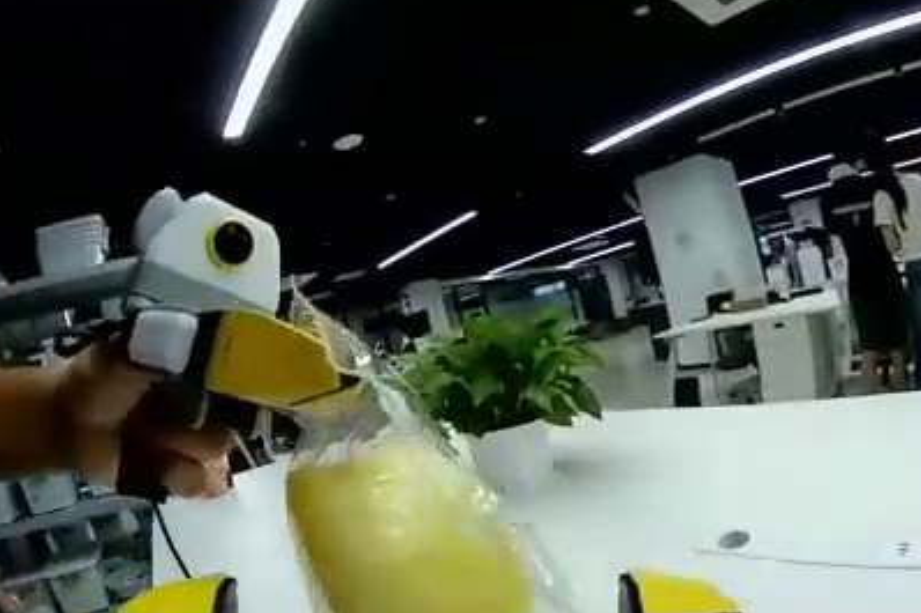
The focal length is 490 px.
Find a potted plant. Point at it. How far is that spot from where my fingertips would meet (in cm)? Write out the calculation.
Where the fingertips would meet: pixel (468, 567), depth: about 12.8 cm
Potted plant: pixel (503, 380), depth: about 80.0 cm
Forward = object depth - fingertip depth = 80.0 - 12.8 = 67.2 cm
Right of the fingertips: about 11.3 cm
Down from the fingertips: about -3.5 cm
Distance = sqrt(forward^2 + right^2 + down^2) = sqrt(67.2^2 + 11.3^2 + (-3.5)^2) = 68.2 cm
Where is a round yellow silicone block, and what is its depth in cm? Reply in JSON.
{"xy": [415, 565], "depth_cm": 9.1}
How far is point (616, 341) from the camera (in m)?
5.167
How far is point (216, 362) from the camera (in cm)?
14.2
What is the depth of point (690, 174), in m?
4.351
